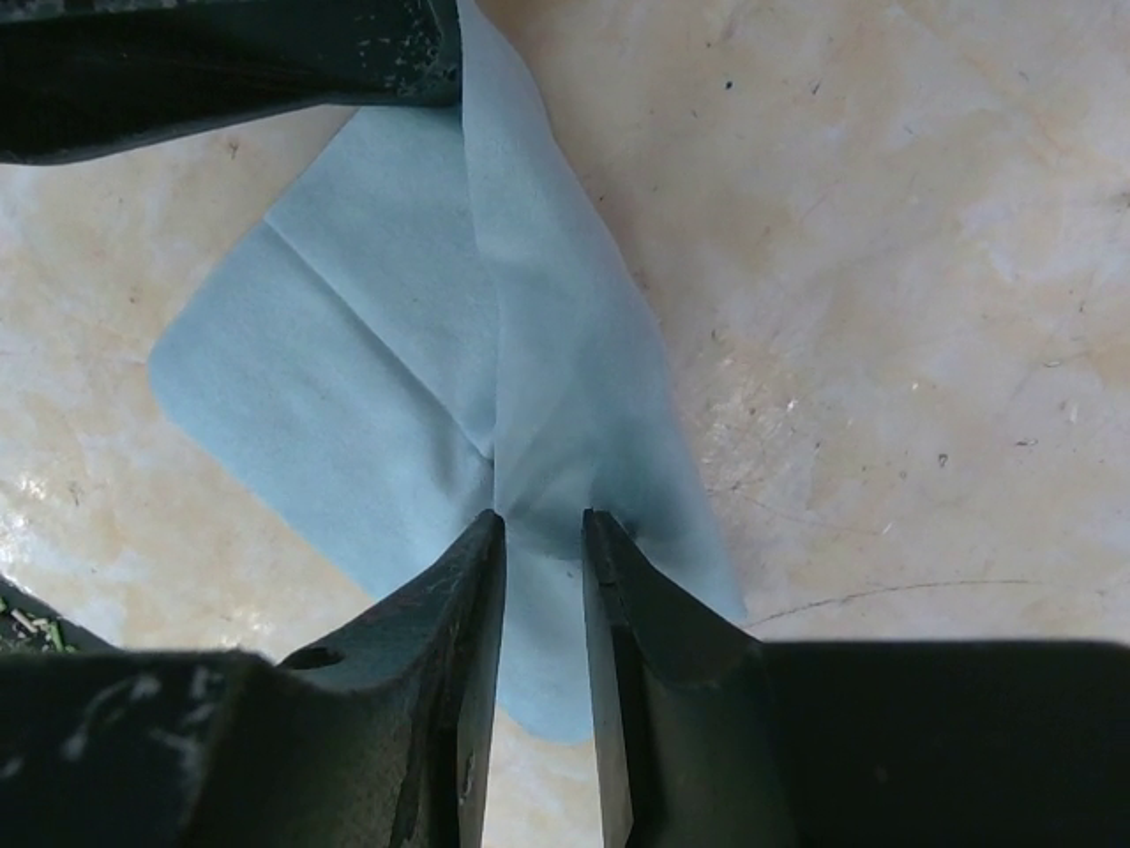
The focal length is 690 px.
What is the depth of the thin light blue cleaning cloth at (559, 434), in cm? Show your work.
Real span: about 13.4 cm
Edge pixels: (295, 185), (744, 610)
Apparent span = sqrt((744 - 295)^2 + (610 - 185)^2) = 618 px
Distance from the camera = focal length * real span / apparent span = 690 * 13.4 / 618 = 15.0 cm
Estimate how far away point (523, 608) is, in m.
0.16
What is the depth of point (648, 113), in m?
0.13
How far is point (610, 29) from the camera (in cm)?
13.1
